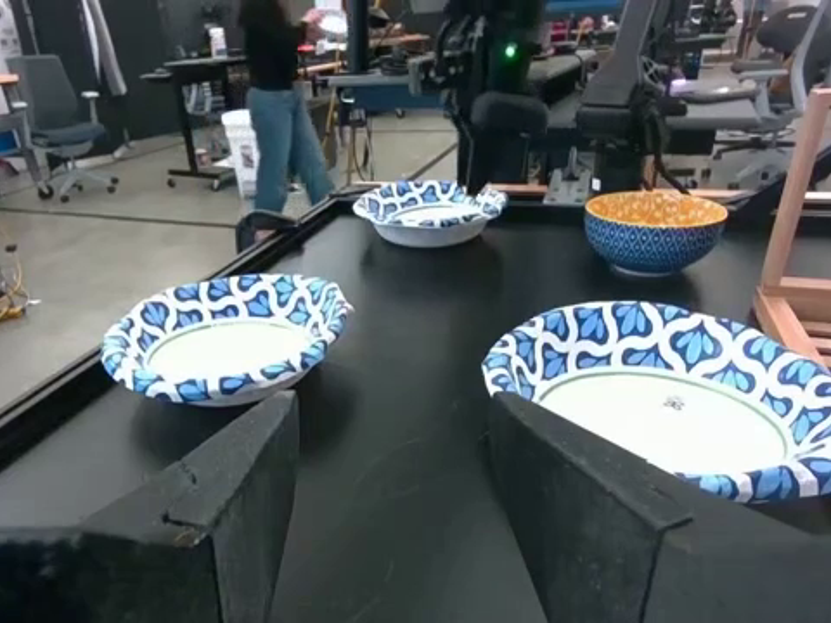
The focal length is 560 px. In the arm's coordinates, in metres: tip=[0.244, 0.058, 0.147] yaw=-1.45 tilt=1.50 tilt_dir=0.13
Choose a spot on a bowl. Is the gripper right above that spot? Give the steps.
Bowl: at (660, 374)
Spot straight below the gripper: below the picture
Gap right in the picture: about 0.185 m
Gap up in the picture: about 0.221 m
Picture right, in the arm's axes = (cos(yaw), sin(yaw)) = (cos(-1.45), sin(-1.45)) = (0.121, -0.993)
Picture up, in the arm's axes = (-sin(yaw), cos(yaw)) = (0.993, 0.121)
Move = gap right * picture right + gap up * picture up = 0.185 * (0.121, -0.993) + 0.221 * (0.993, 0.121) = (0.242, -0.157) m
Target = tip + move = (0.244, 0.058) + (0.242, -0.157) = (0.486, -0.099) m
Distance to move = sqrt(0.242^2 + (-0.157)^2) = 0.288 m
Lined up (within 0.02 m)? 0.288 >= 0.02, so no
